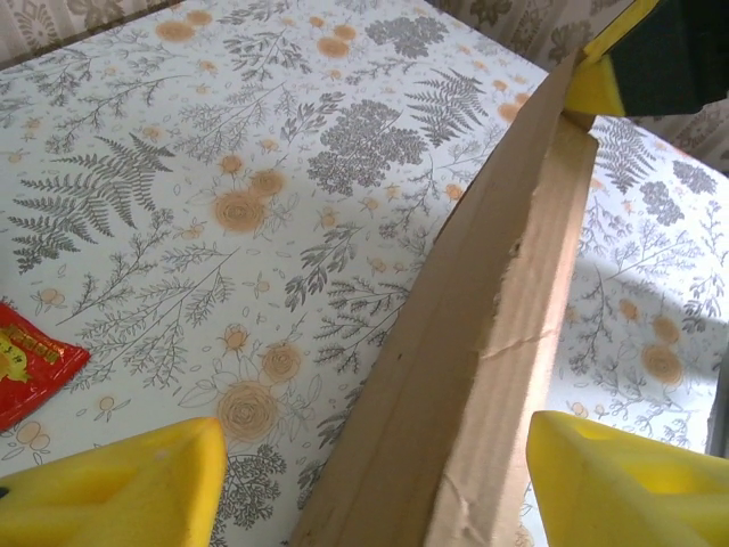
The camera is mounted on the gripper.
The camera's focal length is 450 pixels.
Relative to the end effector, the red snack packet at pixel (x=39, y=364) falls on the left.
The camera is separated from the red snack packet at pixel (x=39, y=364) by 28.1 centimetres.
